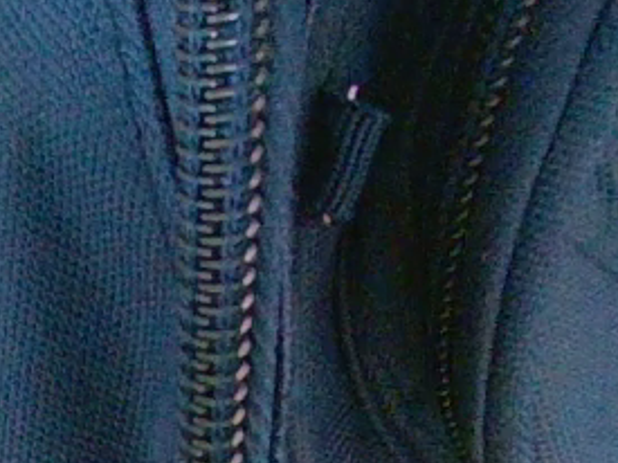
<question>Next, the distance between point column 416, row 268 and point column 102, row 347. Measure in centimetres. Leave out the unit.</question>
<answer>4.0</answer>
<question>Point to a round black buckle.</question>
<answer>round black buckle not found</answer>
